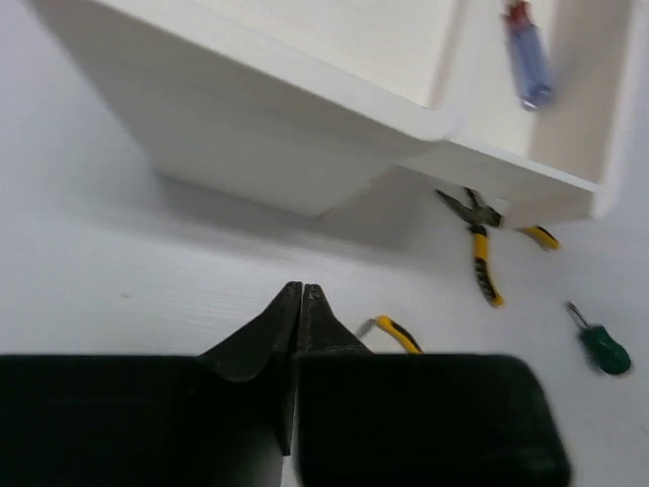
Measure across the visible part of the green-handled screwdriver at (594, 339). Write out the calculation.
True size: about 3.2 cm
Endpoints: (585, 348), (606, 329)
Apparent size = sqrt((606 - 585)^2 + (348 - 329)^2) = 28 px
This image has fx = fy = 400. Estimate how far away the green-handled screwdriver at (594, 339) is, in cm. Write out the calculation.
Depth = focal length * true size / apparent size = 400 * 3.2 / 28 = 45.7 cm
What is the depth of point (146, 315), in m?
0.38
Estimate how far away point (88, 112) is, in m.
0.38
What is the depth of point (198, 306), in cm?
39.1
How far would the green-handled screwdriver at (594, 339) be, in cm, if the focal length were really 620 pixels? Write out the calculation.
Depth = focal length * true size / apparent size = 620 * 3.2 / 28 = 70.9 cm
